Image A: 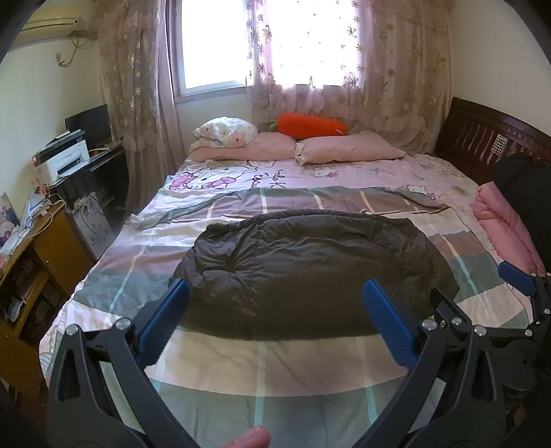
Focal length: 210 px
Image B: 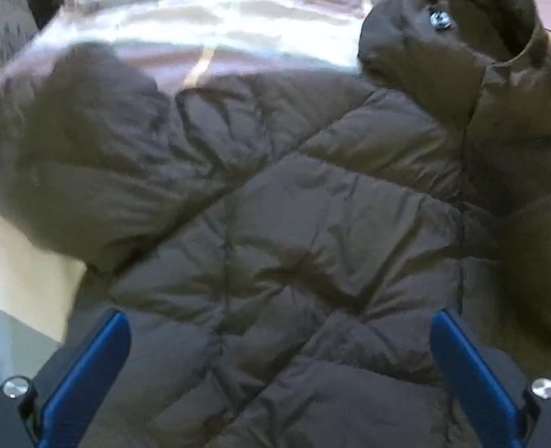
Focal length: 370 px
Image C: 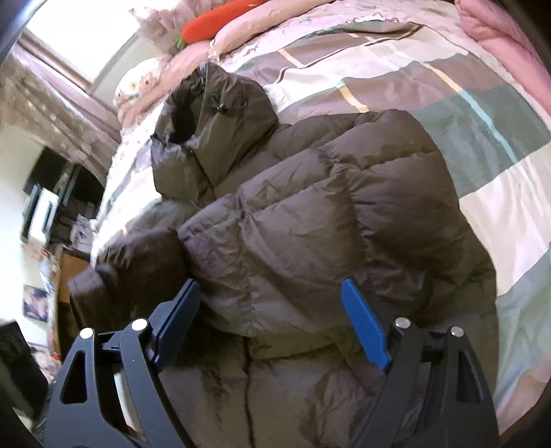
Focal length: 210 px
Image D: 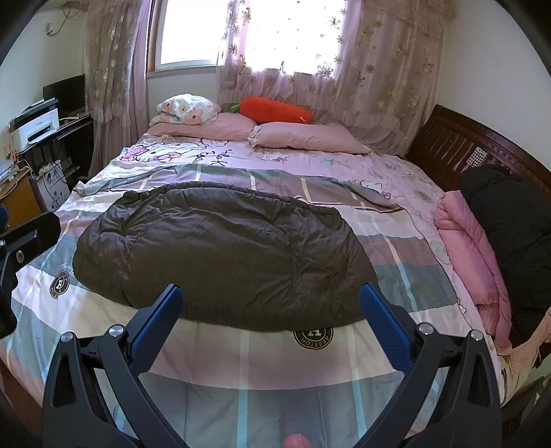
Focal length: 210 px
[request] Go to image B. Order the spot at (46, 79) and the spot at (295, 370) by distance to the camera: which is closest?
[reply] The spot at (295, 370).
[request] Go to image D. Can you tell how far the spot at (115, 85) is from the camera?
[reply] Estimated at 1074 millimeters.
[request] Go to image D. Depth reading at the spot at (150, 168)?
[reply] 815 millimeters or so.
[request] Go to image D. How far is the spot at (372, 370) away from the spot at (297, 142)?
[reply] ~1136 millimeters
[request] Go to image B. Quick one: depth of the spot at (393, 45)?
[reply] Approximately 381 millimeters.
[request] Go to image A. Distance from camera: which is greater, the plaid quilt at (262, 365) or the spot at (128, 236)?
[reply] The spot at (128, 236) is the farther one.
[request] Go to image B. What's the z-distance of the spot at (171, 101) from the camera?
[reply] I'd say 369 millimeters.
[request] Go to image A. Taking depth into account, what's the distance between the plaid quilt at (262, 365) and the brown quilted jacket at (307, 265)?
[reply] Estimated: 223 millimeters.
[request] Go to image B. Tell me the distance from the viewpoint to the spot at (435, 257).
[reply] Somewhere near 306 millimeters.
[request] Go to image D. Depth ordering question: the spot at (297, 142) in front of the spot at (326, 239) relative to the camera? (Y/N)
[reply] N.
